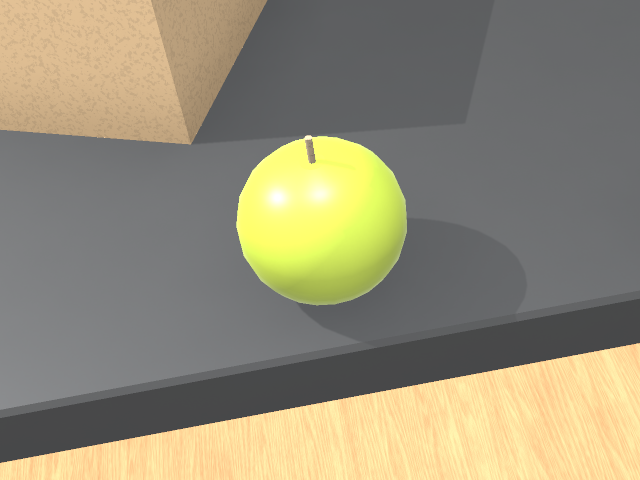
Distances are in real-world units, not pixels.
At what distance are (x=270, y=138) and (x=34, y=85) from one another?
107 millimetres

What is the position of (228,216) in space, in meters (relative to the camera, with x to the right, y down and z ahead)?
(-0.037, -0.010, 0.386)

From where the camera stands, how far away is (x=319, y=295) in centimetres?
32.2

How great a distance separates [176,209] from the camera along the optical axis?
0.39 meters

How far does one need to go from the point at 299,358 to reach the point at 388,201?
2.50 inches

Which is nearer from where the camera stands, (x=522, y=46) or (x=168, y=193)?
(x=168, y=193)

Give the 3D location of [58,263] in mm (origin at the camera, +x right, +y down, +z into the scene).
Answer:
(-104, 9, 379)

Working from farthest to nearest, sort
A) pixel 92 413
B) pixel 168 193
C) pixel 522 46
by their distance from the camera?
pixel 522 46 > pixel 168 193 > pixel 92 413

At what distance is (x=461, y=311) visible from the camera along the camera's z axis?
337mm

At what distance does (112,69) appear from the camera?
1.318 feet

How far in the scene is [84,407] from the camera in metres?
0.33

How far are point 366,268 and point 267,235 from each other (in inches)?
1.37

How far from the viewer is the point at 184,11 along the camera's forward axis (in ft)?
1.32

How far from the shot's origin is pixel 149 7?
373 mm

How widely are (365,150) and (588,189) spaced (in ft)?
0.33

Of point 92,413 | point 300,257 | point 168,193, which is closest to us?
point 300,257

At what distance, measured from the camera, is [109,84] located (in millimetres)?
408

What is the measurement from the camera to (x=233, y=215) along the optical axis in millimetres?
386

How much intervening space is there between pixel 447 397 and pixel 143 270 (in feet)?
2.58

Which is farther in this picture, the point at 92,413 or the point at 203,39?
the point at 203,39

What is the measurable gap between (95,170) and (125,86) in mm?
40

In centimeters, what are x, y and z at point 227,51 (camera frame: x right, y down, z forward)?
(-4.4, -9.0, 45.3)
